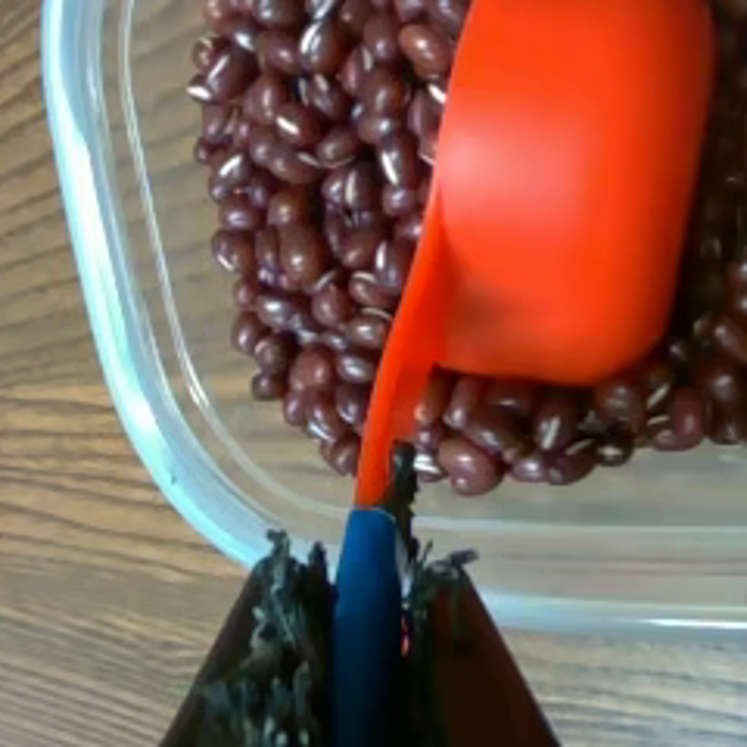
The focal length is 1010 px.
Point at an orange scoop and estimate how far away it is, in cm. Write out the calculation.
Pixel: (543, 278)
Endpoints: (427, 212), (678, 274)
Apparent size = sqrt((678 - 427)^2 + (274 - 212)^2) = 259 px
Real size ≈ 3.3 cm
Distance = focal length * real size / apparent size = 1010 * 3.3 / 259 = 12.9 cm
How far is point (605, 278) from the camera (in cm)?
12.3
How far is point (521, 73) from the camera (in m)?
0.12
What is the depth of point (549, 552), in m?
0.20
